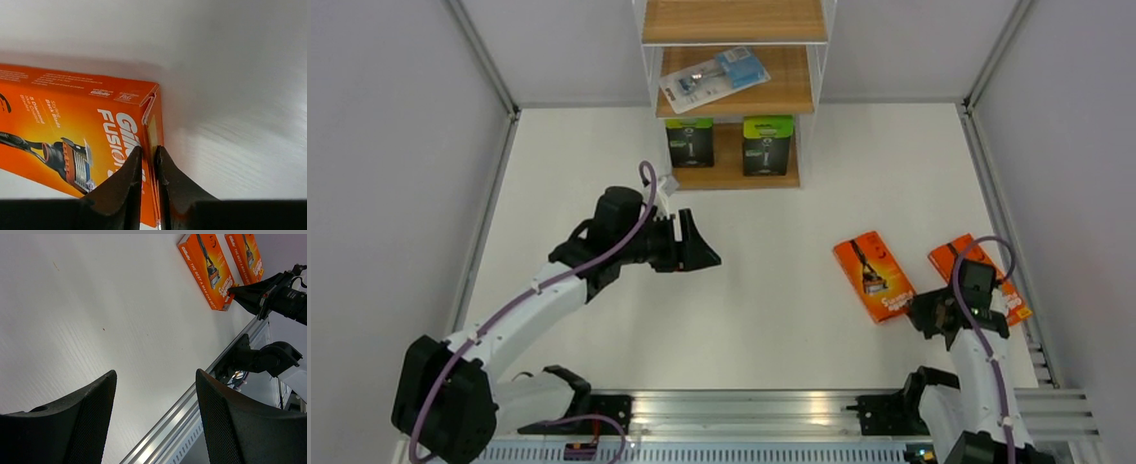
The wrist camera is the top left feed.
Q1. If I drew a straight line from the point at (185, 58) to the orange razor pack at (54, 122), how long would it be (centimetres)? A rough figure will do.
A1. approx. 9 centimeters

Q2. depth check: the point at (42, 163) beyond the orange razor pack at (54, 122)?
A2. yes

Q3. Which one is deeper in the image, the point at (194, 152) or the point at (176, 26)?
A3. the point at (194, 152)

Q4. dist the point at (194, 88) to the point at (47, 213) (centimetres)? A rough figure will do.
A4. approx. 11 centimeters

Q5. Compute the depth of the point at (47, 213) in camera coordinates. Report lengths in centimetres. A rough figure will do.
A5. approx. 3 centimeters

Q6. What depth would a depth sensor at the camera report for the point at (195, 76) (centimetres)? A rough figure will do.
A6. approx. 13 centimeters

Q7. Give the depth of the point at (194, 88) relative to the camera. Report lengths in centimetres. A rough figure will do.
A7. approx. 14 centimeters

